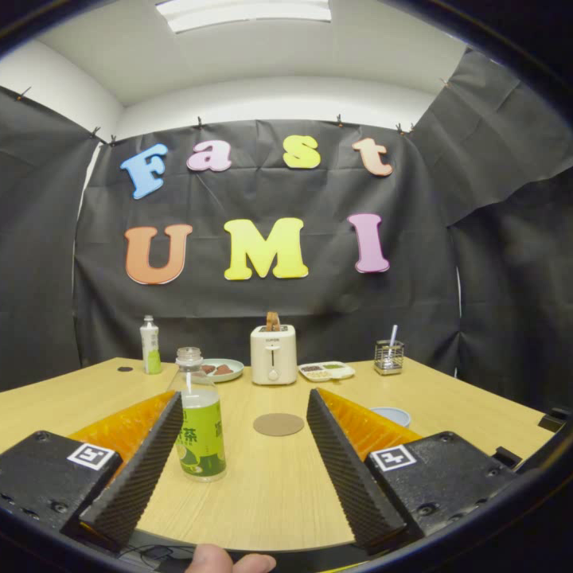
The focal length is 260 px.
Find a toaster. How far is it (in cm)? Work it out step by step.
Position in the image: (273, 343)
Endpoints: (250, 356), (296, 354)
Span in the image = sqrt((296 - 250)^2 + (356 - 354)^2) = 46 px
Real span: about 11.6 cm
Distance = focal length * real span / span in the image = 260 * 11.6 / 46 = 65.6 cm
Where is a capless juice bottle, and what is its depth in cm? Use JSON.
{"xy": [199, 442], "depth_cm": 21.9}
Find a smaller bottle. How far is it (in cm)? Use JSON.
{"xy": [150, 331], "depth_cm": 72.5}
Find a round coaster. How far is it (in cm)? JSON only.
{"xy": [273, 424], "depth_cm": 39.8}
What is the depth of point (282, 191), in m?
1.034
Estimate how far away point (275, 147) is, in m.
1.059
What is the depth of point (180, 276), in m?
0.998
